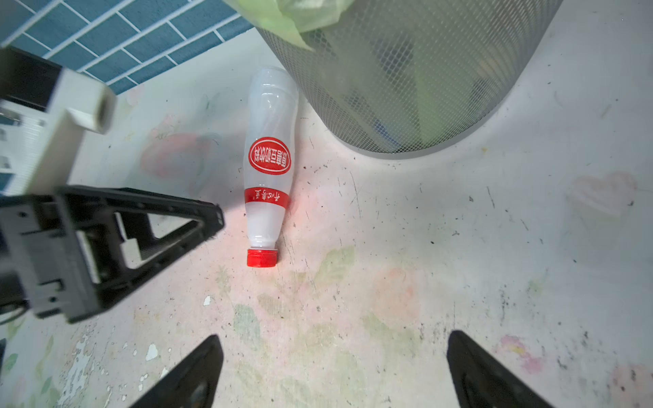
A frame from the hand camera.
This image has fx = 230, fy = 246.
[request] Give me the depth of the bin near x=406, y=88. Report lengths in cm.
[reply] about 15.1 cm
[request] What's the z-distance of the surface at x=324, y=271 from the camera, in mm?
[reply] about 236 mm
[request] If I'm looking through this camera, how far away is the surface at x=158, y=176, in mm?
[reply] about 375 mm
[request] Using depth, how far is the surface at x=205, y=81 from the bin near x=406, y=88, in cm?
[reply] about 38.5 cm
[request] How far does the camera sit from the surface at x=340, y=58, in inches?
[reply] about 5.2 in
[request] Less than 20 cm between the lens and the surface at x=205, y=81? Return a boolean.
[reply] false
